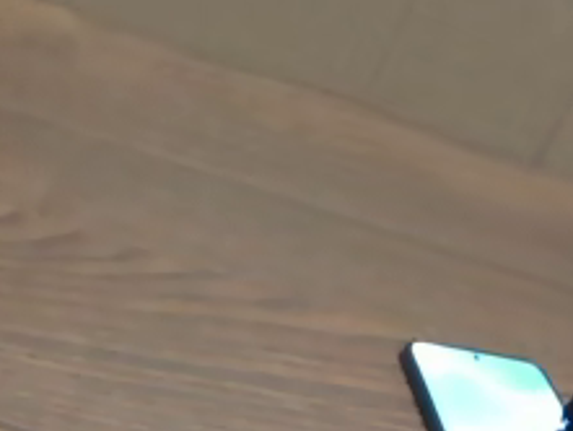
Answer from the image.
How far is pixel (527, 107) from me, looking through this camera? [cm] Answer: I'd say 67 cm.
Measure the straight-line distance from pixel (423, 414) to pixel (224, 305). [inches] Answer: The distance is about 4 in.
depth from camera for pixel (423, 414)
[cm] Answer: The depth is 39 cm.
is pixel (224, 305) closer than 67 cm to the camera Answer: yes
